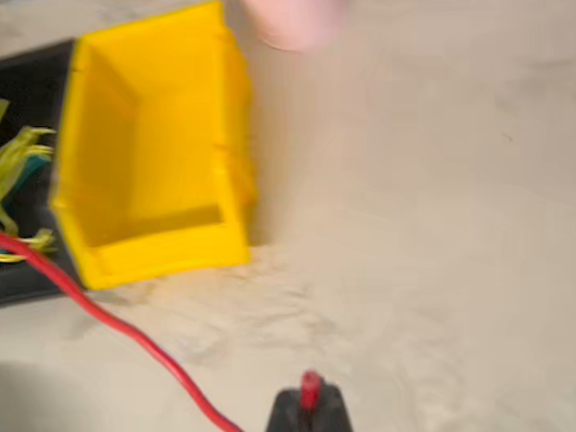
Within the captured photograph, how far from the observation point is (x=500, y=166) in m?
0.38

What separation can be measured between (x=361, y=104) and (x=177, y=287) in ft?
0.62

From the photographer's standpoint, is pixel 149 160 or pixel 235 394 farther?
pixel 149 160

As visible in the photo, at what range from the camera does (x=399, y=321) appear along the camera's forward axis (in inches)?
14.26

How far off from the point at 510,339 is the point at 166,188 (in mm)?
268

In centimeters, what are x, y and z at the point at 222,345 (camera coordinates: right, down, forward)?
(-4.3, 7.9, 38.9)

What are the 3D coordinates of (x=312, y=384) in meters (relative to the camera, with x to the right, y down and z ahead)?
(0.005, 0.031, 0.118)

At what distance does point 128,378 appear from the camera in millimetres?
401

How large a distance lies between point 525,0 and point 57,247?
1.300ft

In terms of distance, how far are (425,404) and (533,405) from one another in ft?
0.20

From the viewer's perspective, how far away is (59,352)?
42.3cm

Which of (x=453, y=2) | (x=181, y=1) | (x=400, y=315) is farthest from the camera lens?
(x=181, y=1)

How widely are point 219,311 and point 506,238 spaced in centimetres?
20.1

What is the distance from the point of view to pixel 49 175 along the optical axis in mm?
468

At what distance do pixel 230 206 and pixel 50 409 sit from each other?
189 mm

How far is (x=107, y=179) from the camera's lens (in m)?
0.42

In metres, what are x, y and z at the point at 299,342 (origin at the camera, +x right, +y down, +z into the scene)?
(0.008, 0.075, 0.376)

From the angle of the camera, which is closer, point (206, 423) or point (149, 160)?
point (206, 423)

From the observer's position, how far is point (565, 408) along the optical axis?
32.2cm

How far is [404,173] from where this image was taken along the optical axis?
0.39m

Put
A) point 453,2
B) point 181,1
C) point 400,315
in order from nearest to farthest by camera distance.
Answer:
point 400,315 → point 453,2 → point 181,1

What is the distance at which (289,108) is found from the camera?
0.44 metres

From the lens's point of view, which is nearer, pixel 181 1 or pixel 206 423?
pixel 206 423
